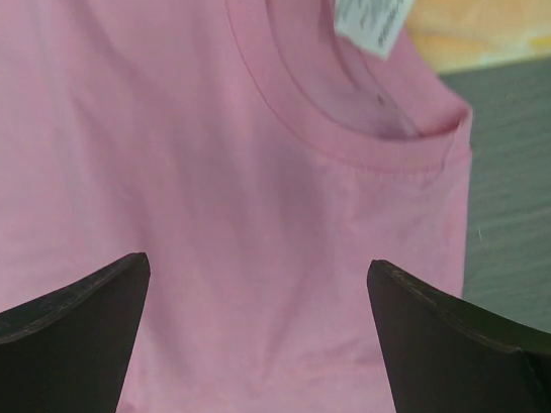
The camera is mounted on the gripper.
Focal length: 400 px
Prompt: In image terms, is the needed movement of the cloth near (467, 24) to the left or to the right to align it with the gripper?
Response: left

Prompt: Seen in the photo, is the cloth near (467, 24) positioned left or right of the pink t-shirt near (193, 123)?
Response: right

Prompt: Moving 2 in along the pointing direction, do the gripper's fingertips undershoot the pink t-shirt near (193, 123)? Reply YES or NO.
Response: YES

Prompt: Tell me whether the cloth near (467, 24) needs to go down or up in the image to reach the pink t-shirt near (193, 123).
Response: down

